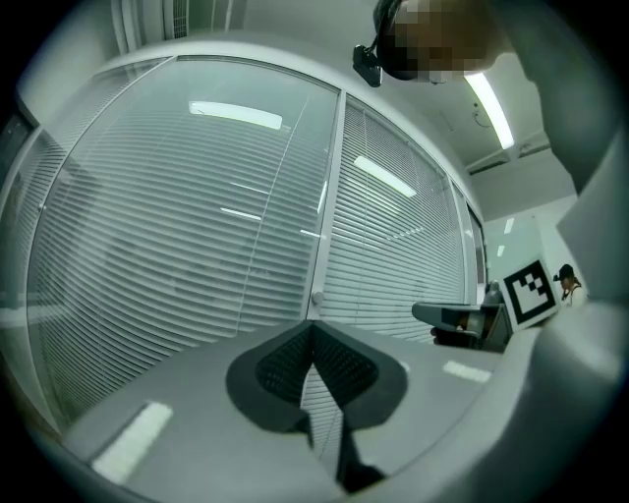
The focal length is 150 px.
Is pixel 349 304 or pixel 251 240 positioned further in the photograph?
pixel 349 304

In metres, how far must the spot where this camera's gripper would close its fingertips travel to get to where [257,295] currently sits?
0.279

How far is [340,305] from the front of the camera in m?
0.418

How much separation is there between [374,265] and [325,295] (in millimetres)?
208

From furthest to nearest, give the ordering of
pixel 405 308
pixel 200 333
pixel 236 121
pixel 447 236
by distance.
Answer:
pixel 447 236 > pixel 405 308 > pixel 236 121 > pixel 200 333

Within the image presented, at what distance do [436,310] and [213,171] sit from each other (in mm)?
561

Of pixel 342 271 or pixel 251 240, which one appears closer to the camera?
pixel 251 240

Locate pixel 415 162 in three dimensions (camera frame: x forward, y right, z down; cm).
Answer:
(75.9, 63.8, -55.8)

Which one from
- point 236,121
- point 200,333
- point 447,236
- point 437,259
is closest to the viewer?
point 200,333

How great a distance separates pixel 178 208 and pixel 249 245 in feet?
0.699

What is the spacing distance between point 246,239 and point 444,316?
0.409 m

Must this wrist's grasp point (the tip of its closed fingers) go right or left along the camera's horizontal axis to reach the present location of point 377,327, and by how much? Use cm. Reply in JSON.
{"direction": "right", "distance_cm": 20.7}

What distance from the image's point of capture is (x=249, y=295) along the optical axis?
13.08 inches

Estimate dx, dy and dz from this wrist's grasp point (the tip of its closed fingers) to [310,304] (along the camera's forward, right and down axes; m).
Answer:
(0.253, -0.020, 0.084)

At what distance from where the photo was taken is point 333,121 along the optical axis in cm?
55.0

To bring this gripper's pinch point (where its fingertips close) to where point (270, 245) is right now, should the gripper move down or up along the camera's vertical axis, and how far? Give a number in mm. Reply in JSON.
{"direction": "up", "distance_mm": 66}

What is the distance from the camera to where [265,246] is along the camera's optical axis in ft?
1.207

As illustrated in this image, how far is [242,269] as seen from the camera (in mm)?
336

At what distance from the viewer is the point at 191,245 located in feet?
0.970

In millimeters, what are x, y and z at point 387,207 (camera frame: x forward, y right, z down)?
(562, 299, -174)

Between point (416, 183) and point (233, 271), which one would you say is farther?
point (416, 183)

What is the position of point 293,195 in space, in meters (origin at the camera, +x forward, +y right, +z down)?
(0.419, -0.063, -0.162)

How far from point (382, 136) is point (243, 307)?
40.77 inches

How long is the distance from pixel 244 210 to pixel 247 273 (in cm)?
16.3

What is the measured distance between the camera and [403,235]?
571mm

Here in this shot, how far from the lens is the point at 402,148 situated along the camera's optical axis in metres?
0.736

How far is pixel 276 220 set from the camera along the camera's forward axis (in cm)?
38.9
